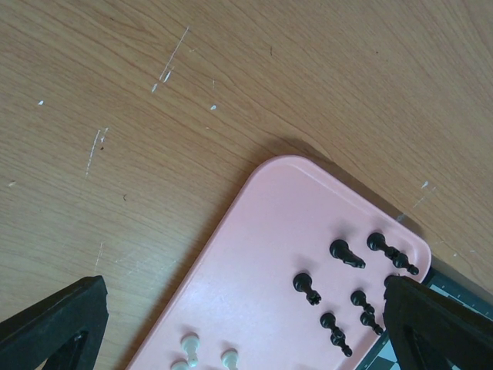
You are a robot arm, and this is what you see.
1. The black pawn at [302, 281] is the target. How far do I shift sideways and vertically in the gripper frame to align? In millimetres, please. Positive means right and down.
(50, 117)
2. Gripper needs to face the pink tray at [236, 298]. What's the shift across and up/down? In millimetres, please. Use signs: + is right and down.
(-7, 125)
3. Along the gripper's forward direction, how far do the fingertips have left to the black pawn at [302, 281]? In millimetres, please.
135
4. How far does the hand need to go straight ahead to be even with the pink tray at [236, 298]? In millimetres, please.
123
